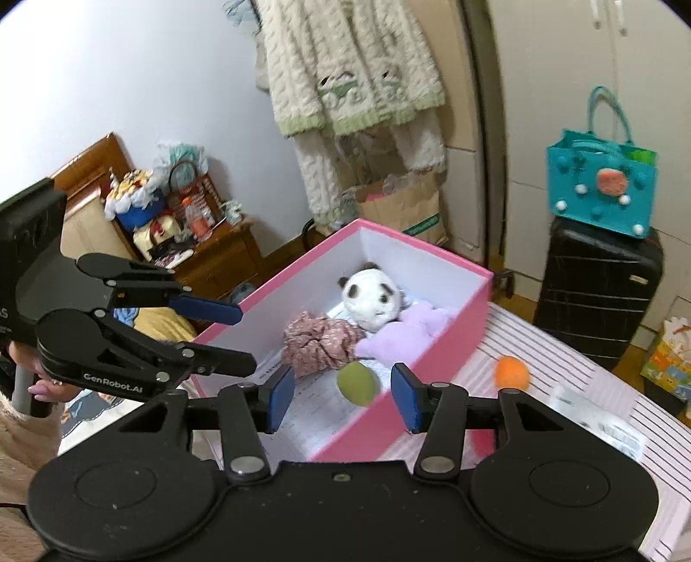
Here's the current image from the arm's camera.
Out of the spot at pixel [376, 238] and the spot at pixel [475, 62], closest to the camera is the spot at pixel [376, 238].
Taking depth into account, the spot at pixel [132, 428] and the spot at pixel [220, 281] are 120.2 centimetres apart.
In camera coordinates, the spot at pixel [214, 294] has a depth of 120.1 centimetres.
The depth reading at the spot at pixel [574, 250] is 67.5 centimetres.
